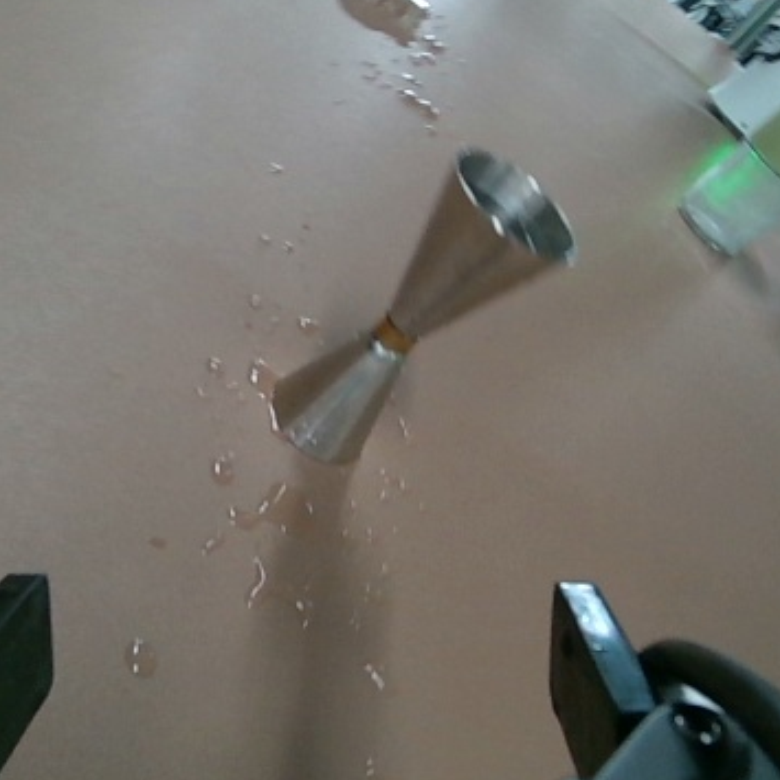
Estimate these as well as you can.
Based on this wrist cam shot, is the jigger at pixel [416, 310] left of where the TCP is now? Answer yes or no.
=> no
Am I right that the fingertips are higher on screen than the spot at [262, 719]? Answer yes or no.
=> Yes.
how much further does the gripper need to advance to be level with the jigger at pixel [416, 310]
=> 11.6cm or so.
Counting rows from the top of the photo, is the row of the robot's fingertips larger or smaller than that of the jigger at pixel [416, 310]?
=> The row number is larger for the robot's fingertips.
